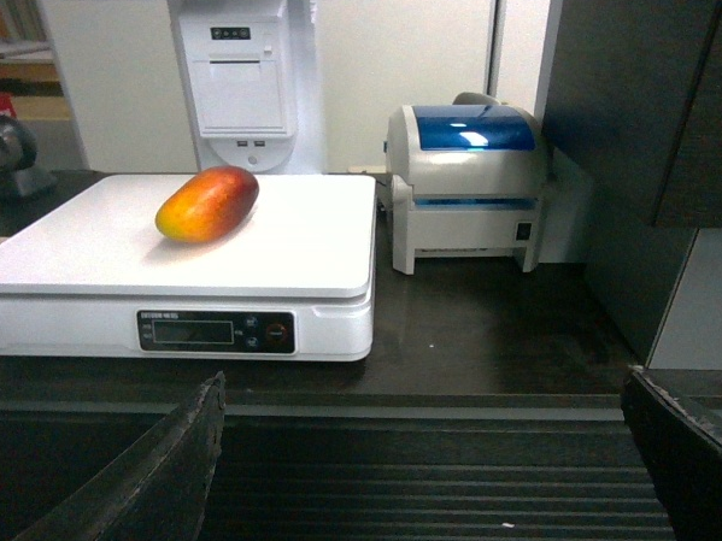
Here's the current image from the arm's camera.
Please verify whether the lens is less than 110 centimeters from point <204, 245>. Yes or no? Yes
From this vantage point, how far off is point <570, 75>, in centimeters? 44.8 centimeters
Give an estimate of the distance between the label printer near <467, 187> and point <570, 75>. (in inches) 5.6 inches
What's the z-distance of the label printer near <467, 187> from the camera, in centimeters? 52.3 centimeters
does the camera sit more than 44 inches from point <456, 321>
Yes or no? No
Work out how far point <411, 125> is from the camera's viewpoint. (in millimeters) 540 millimeters
